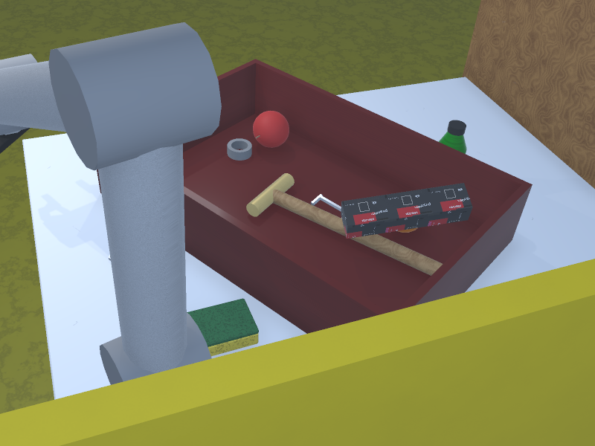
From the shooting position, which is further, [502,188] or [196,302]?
[502,188]

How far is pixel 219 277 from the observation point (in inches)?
40.04

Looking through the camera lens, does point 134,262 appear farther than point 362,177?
No

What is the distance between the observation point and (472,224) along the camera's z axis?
1148 millimetres

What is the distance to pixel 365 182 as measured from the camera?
122.4 centimetres

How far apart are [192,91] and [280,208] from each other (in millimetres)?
689

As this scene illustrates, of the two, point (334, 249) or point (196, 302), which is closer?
point (196, 302)

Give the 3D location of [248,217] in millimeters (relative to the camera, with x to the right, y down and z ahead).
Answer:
(-85, -10, 1127)

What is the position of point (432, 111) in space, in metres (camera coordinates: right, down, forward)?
(0.297, -0.244, 1.443)

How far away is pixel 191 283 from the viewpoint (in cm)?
100.4

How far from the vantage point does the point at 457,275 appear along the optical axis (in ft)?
3.065

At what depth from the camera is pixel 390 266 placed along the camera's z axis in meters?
1.055

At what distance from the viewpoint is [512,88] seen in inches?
56.19

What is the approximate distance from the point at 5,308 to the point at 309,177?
1.007m

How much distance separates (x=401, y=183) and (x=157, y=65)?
812 millimetres

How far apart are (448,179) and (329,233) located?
23.0 cm

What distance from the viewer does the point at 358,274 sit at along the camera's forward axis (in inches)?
40.79
